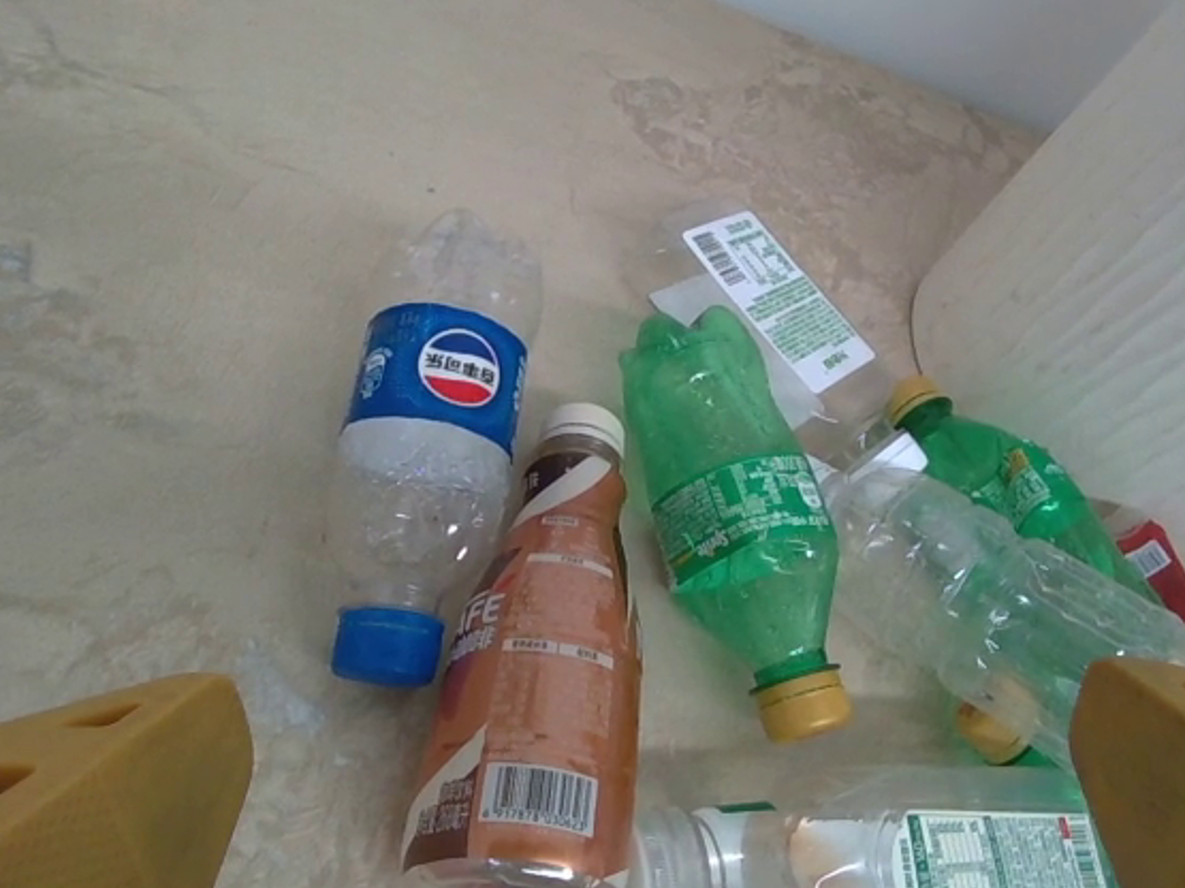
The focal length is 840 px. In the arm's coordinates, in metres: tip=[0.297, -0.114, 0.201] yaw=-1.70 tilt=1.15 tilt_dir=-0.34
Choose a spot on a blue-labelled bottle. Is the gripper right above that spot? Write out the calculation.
Blue-labelled bottle: pixel (430, 449)
Spot straight below the gripper: (393, 867)
Gap right in the picture ≈ -0.012 m (measured parallel to the ground, though from here the point appears right of the landing spot)
Gap up in the picture ≈ 0.109 m
Picture right, in the arm's axes = (cos(yaw), sin(yaw)) = (cos(-1.70), sin(-1.70)) = (-0.129, -0.992)
Picture up, in the arm's axes = (-sin(yaw), cos(yaw)) = (0.992, -0.129)
Move = gap right × picture right + gap up × picture up = -0.012 × (-0.129, -0.992) + 0.109 × (0.992, -0.129) = (0.110, -0.002) m
Target = tip + move = (0.297, -0.114) + (0.110, -0.002) = (0.407, -0.116) m
Length of the move = √(0.110² + (-0.002)²) = 0.110 m
Lined up (within 0.02 m)? 0.110 ≥ 0.02, so no
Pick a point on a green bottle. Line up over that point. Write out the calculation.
Green bottle: pixel (727, 515)
Spot straight below the gripper: (393, 867)
Gap right in the picture ≈ 0.089 m
Gap up in the picture ≈ 0.110 m
Picture right, in the arm's axes = (cos(yaw), sin(yaw)) = (cos(-1.70), sin(-1.70)) = (-0.129, -0.992)
Picture up, in the arm's axes = (-sin(yaw), cos(yaw)) = (0.992, -0.129)
Move = gap right × picture right + gap up × picture up = 0.089 × (-0.129, -0.992) + 0.110 × (0.992, -0.129) = (0.098, -0.102) m
Target = tip + move = (0.297, -0.114) + (0.098, -0.102) = (0.395, -0.216) m
Length of the move = √(0.098² + (-0.102)²) = 0.141 m
Lined up before the move (within 0.02 m)? 0.141 ≥ 0.02, so no
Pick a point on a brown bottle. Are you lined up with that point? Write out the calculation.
Brown bottle: pixel (534, 684)
Spot straight below the gripper: (393, 867)
Gap right in the picture ≈ 0.026 m
Gap up in the picture ≈ 0.043 m
Picture right, in the arm's axes = (cos(yaw), sin(yaw)) = (cos(-1.70), sin(-1.70)) = (-0.129, -0.992)
Picture up, in the arm's axes = (-sin(yaw), cos(yaw)) = (0.992, -0.129)
Move = gap right × picture right + gap up × picture up = 0.026 × (-0.129, -0.992) + 0.043 × (0.992, -0.129) = (0.039, -0.031) m
Target = tip + move = (0.297, -0.114) + (0.039, -0.031) = (0.336, -0.145) m
Length of the move = √(0.039² + (-0.031)²) = 0.050 m
Lined up (within 0.02 m)? 0.050 ≥ 0.02, so no
